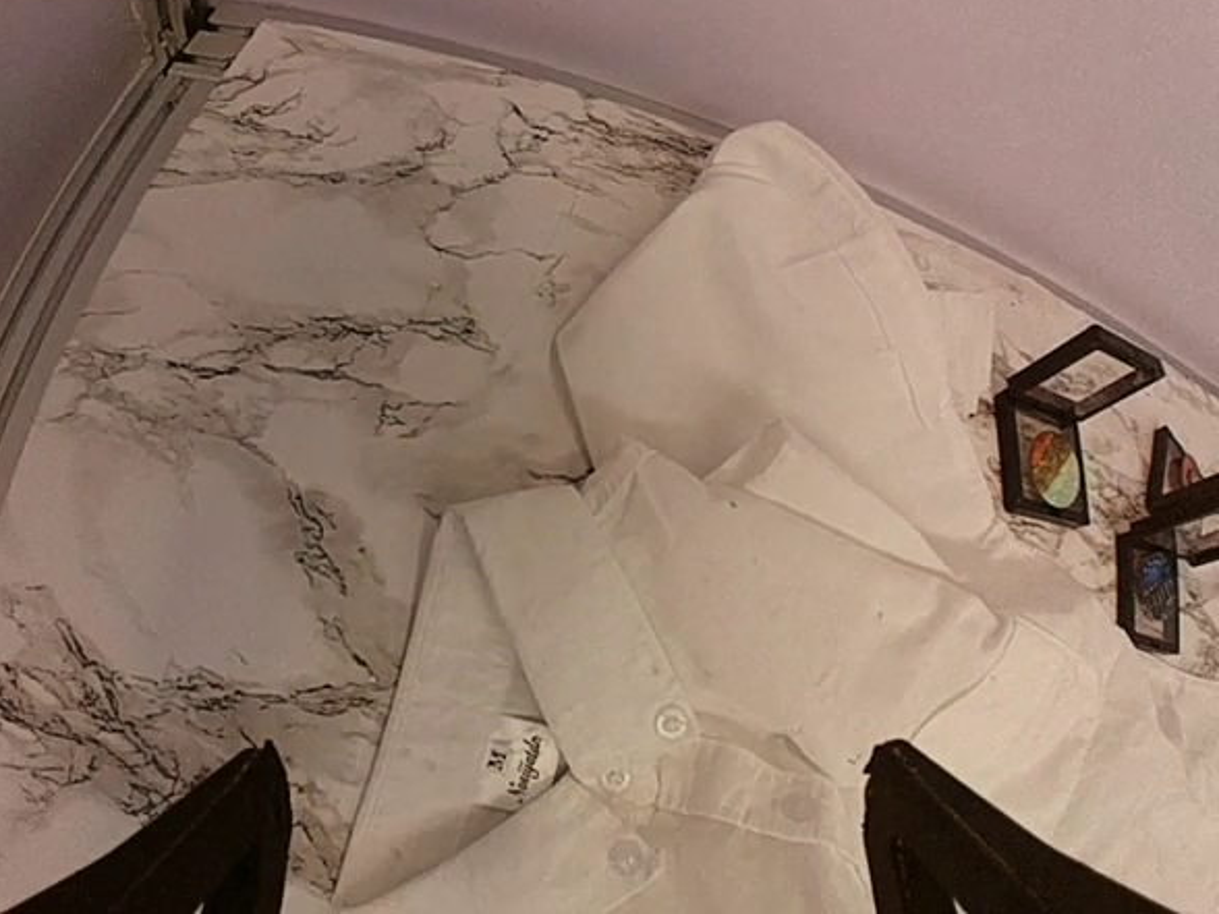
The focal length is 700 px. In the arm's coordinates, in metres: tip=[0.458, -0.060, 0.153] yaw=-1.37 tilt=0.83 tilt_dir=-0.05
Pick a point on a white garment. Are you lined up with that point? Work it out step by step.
White garment: pixel (718, 635)
Where the gripper would land if lowered straight down: (469, 732)
Offset right in the picture ≈ 0.081 m
Offset up in the picture ≈ 0.032 m
Picture right, in the arm's axes = (cos(yaw), sin(yaw)) = (cos(-1.37), sin(-1.37)) = (0.199, -0.980)
Picture up, in the arm's axes = (-sin(yaw), cos(yaw)) = (0.980, 0.199)
Move = offset right · picture right + offset up · picture up = 0.081 · (0.199, -0.980) + 0.032 · (0.980, 0.199) = (0.047, -0.073) m
Target = tip + move = (0.458, -0.060) + (0.047, -0.073) = (0.505, -0.133) m
Distance to move = √(0.047² + (-0.073)²) = 0.087 m
Lined up (within 0.02 m)? 0.087 ≥ 0.02, so no
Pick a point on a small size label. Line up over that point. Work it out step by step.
Small size label: pixel (521, 759)
Where the gripper would land if lowered straight down: (469, 732)
Offset right in the picture ≈ 0.018 m
Offset up in the picture ≈ -0.010 m
Picture right, in the arm's axes = (cos(yaw), sin(yaw)) = (cos(-1.37), sin(-1.37)) = (0.199, -0.980)
Picture up, in the arm's axes = (-sin(yaw), cos(yaw)) = (0.980, 0.199)
Move = offset right · picture right + offset up · picture up = 0.018 · (0.199, -0.980) + (-0.010) · (0.980, 0.199) = (-0.006, -0.020) m
Target = tip + move = (0.458, -0.060) + (-0.006, -0.020) = (0.452, -0.080) m
Distance to move = √((-0.006)² + (-0.020)²) = 0.021 m
Lined up already (within 0.02 m)? 0.021 ≥ 0.02, so no
